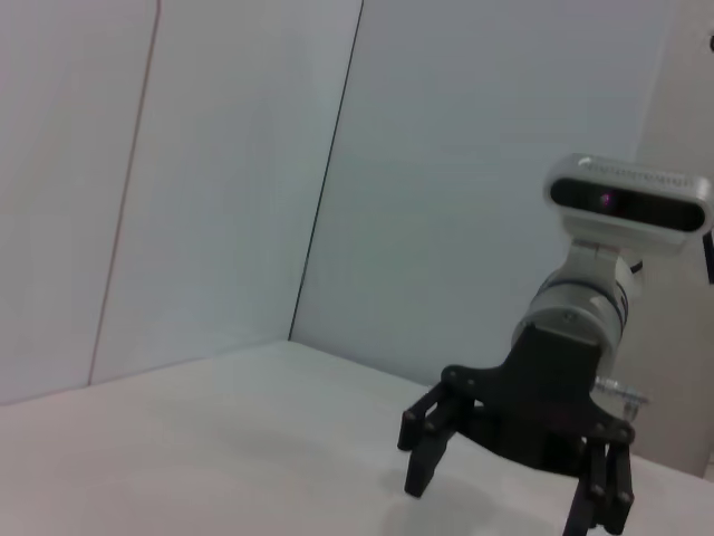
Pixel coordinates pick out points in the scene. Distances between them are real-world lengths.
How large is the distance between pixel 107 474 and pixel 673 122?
1432 mm

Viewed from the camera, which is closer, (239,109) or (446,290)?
(239,109)

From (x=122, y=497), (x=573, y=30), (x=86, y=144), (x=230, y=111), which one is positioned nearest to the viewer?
(x=122, y=497)

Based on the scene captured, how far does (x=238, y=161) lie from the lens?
75.7 cm

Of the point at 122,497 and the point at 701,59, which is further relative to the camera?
the point at 701,59

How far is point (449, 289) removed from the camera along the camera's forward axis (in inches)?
36.30

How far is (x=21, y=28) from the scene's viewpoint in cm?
47.0

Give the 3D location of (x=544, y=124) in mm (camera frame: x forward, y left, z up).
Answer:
(870, -249, 187)

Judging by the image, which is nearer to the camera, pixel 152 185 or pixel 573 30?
pixel 152 185

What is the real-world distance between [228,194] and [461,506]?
40.7 cm

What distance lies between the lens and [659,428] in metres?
1.098

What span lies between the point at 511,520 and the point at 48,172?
461 mm

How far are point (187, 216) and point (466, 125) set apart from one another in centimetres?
40.0

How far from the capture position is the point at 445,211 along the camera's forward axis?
91.6 cm

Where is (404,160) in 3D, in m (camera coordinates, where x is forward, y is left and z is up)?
(0.928, -0.075, 0.152)

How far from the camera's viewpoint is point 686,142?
4.975ft

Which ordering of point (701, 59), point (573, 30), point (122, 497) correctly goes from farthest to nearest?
1. point (701, 59)
2. point (573, 30)
3. point (122, 497)

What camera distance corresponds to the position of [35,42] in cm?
48.4

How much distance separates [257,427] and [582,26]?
620 mm

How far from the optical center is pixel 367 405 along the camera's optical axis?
0.776 metres

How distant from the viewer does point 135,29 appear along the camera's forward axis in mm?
568

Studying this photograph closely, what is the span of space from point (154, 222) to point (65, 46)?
0.191 m

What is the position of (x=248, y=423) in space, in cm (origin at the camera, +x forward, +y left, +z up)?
(64.1, 9.5, -14.4)
